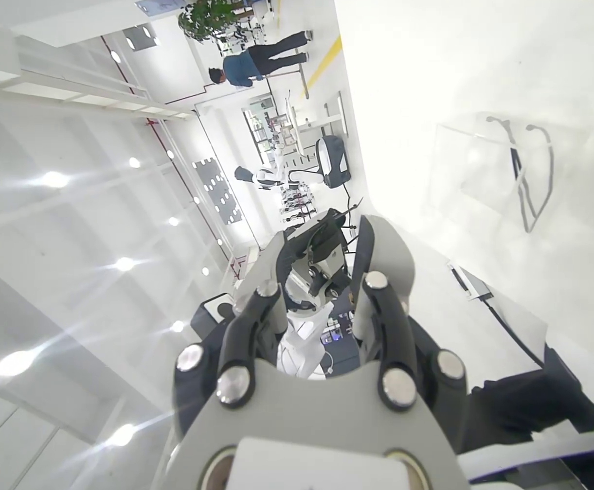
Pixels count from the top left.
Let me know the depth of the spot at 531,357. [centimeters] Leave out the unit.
96.1
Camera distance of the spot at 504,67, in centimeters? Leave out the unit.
14.8
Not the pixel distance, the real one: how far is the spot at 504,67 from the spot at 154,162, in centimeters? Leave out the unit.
691.2
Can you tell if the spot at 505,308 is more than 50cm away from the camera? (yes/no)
Yes.
